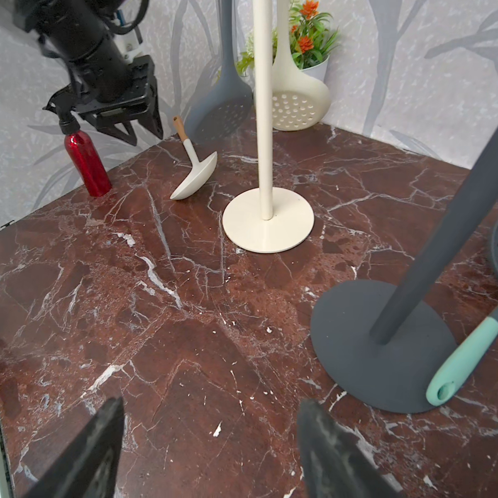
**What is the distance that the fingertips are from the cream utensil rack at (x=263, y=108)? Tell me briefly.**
12.3 inches from the fingertips.

